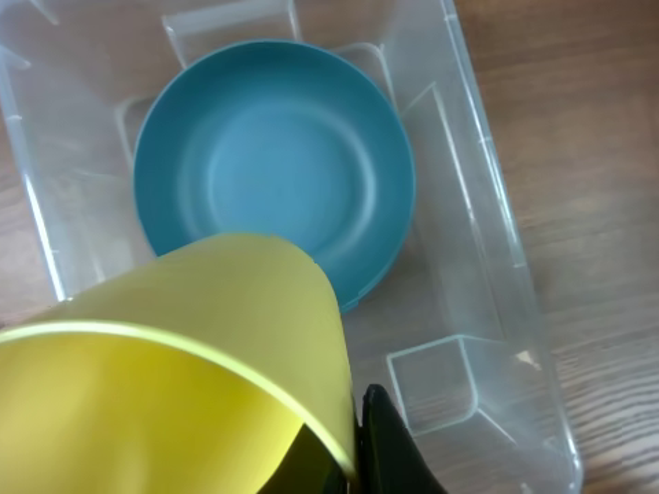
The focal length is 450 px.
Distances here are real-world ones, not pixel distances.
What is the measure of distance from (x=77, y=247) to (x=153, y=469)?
222 mm

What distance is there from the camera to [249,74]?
1.135 ft

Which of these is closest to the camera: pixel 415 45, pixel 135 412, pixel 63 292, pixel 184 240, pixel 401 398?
pixel 135 412

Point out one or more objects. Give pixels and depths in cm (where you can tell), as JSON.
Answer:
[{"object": "yellow plastic cup", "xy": [154, 371], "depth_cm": 13.0}, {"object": "large clear plastic rectangular container", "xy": [510, 275]}, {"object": "round blue bowl", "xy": [278, 163], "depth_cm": 37.6}]

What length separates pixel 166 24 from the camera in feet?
1.162

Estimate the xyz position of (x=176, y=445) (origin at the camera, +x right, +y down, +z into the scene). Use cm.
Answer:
(-4.0, 5.3, 12.0)

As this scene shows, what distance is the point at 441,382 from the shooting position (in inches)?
15.47

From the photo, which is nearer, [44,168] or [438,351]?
[44,168]

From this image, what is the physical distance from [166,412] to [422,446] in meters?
0.321

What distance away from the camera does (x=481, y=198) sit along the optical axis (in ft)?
0.961

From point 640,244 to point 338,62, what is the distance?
12.81 inches

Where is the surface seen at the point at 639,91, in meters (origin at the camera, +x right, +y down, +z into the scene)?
(0.298, -0.150, 0.407)

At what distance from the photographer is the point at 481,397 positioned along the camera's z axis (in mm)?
391

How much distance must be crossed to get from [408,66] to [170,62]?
0.676 ft

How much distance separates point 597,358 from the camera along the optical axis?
39.6 cm

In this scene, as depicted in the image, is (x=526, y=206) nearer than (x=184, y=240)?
No

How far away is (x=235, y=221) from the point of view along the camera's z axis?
14.81 inches

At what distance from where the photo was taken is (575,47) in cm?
40.8
